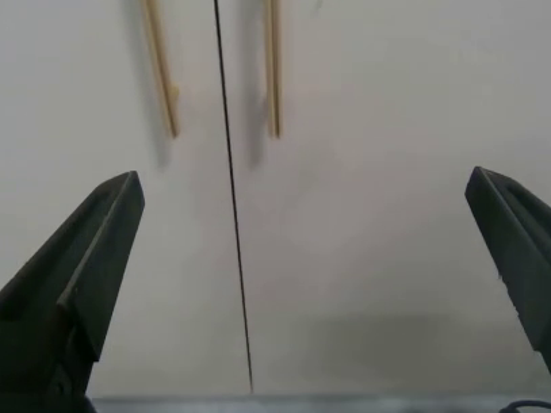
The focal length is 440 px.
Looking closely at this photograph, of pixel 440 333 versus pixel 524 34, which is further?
pixel 440 333

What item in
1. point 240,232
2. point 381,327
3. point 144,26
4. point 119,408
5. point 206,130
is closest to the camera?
point 144,26

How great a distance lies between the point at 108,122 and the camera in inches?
13.79

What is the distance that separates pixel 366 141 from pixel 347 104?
0.040 m

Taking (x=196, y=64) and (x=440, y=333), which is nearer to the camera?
(x=196, y=64)

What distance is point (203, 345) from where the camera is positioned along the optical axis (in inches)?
21.98

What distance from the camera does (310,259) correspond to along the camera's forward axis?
463mm

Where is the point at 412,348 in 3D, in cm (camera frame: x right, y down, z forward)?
(18.0, 18.8, 57.9)

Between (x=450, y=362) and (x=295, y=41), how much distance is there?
49.6cm

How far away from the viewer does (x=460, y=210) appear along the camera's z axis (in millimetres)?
425

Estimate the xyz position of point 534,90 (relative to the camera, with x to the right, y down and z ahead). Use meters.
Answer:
(0.206, -0.093, 0.346)

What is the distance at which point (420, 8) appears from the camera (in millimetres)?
303

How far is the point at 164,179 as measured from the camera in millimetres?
389

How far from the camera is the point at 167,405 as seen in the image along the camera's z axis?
74.6 cm

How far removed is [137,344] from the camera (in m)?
0.548

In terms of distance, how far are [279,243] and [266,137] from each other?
0.406ft

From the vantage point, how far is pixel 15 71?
0.319m

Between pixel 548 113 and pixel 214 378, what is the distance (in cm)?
51.1

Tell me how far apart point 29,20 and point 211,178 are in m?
0.179

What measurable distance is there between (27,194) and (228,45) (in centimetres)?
22.9

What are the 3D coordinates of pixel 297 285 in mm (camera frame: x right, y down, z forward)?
(24, 87, 488)

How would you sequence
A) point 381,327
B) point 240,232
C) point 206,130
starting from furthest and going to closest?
point 381,327, point 240,232, point 206,130

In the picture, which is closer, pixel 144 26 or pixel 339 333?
pixel 144 26
